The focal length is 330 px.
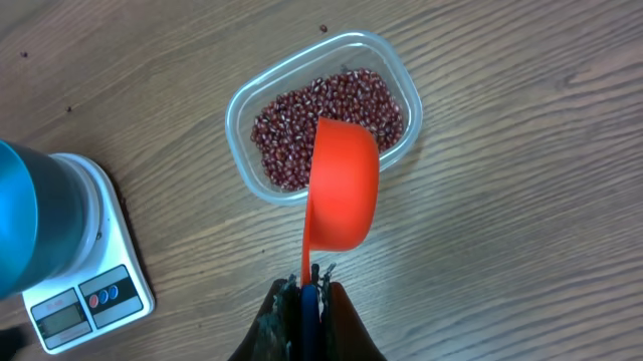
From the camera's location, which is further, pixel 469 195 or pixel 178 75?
pixel 178 75

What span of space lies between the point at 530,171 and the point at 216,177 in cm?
31.5

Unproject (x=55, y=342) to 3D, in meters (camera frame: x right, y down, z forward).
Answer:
(-0.306, 0.190, 0.375)

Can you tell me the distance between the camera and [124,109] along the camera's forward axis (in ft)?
1.30

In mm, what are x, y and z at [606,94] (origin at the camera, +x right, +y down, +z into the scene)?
(256, -75, 288)

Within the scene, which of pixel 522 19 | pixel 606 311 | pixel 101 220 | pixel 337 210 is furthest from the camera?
pixel 101 220

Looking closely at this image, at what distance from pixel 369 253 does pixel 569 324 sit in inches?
7.12

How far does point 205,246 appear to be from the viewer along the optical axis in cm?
36.0

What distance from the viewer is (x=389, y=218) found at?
0.32 m

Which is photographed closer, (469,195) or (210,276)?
(469,195)

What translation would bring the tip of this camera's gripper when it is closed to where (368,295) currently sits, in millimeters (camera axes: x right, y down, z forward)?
(48, 79, 224)

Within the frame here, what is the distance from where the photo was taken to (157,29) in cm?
39.6

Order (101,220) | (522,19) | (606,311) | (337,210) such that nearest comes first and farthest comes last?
(337,210) → (606,311) → (522,19) → (101,220)

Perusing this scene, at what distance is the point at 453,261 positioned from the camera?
0.30 metres

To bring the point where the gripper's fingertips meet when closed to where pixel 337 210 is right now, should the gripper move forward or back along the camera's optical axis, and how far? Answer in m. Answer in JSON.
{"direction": "forward", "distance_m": 0.028}

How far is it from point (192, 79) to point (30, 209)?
0.768 feet

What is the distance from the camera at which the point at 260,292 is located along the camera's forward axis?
343 mm

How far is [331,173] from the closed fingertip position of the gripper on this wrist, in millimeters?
47

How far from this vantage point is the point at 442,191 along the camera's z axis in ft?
1.02

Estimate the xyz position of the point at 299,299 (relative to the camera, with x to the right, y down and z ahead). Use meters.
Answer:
(-0.005, 0.031, 0.082)

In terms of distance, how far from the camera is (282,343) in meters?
0.06

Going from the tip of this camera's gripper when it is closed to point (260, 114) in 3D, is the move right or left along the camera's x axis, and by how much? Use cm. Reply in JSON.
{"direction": "left", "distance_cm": 5.6}

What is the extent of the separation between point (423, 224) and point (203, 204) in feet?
0.77

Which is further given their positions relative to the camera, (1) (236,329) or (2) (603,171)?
(1) (236,329)

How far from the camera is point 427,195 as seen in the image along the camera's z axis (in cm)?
31.4

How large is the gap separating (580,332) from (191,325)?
0.38m

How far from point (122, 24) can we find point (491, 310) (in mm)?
526
